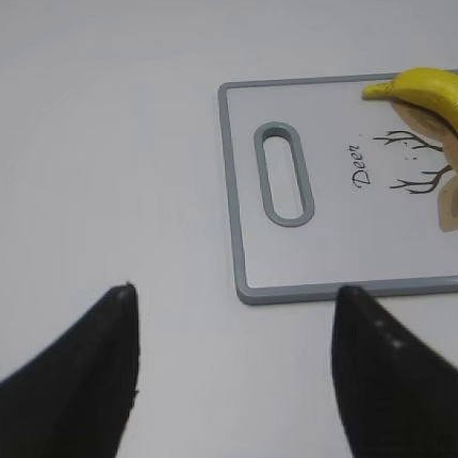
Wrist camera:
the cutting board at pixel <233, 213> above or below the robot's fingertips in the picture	above
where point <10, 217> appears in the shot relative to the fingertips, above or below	above
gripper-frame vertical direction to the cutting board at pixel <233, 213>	down
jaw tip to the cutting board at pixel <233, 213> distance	11.6 in
